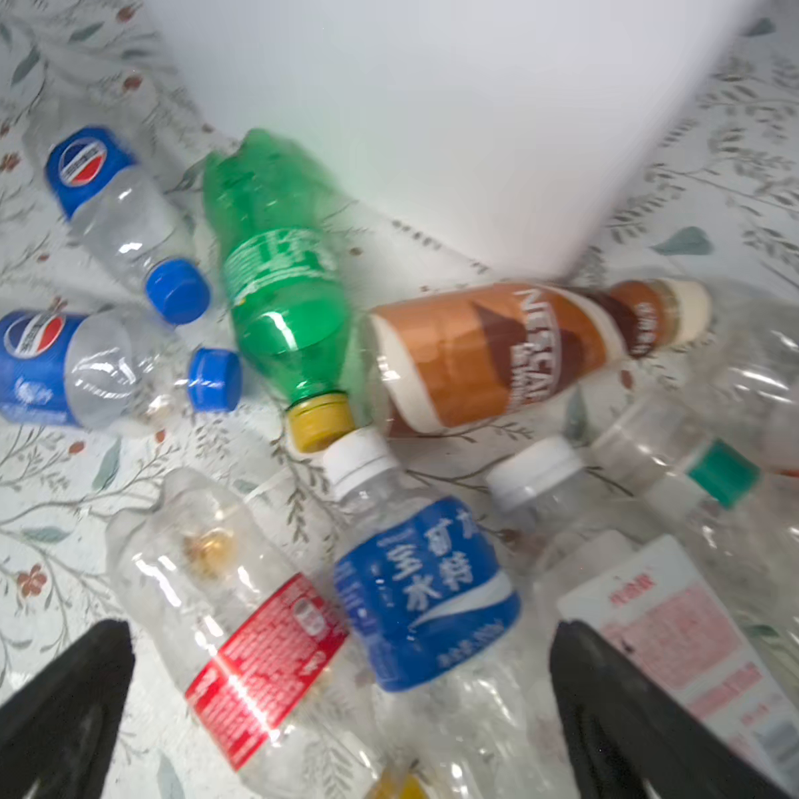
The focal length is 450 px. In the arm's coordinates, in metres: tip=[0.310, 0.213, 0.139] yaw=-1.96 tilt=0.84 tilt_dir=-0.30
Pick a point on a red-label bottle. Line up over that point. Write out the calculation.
Red-label bottle: at (260, 657)
Going straight down, the gripper lands at: (357, 614)
Error right in the image ≈ -0.034 m
Error up in the image ≈ -0.013 m
Image right, in the arm's axes = (cos(yaw), sin(yaw)) = (cos(-1.96), sin(-1.96)) = (-0.379, -0.925)
Image up, in the arm's axes = (-sin(yaw), cos(yaw)) = (0.925, -0.379)
Move = error right × image right + error up × image up = -0.034 × (-0.379, -0.925) + (-0.013) × (0.925, -0.379) = (0.001, 0.036) m
Goal = tip + move = (0.310, 0.213) + (0.001, 0.036) = (0.311, 0.249) m
Length of the move = √(0.001² + 0.036²) = 0.036 m
Lined up to begin with (within 0.02 m)? 0.036 ≥ 0.02, so no
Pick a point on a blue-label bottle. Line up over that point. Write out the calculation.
Blue-label bottle: at (423, 594)
Going straight down, the gripper lands at: (357, 614)
Error right in the image ≈ 0.023 m
Error up in the image ≈ 0.007 m
Image right, in the arm's axes = (cos(yaw), sin(yaw)) = (cos(-1.96), sin(-1.96)) = (-0.379, -0.925)
Image up, in the arm's axes = (-sin(yaw), cos(yaw)) = (0.925, -0.379)
Move = error right × image right + error up × image up = 0.023 × (-0.379, -0.925) + 0.007 × (0.925, -0.379) = (-0.002, -0.024) m
Goal = tip + move = (0.310, 0.213) + (-0.002, -0.024) = (0.308, 0.189) m
Length of the move = √((-0.002)² + (-0.024)²) = 0.024 m
Lined up to begin with (within 0.02 m)? 0.024 ≥ 0.02, so no
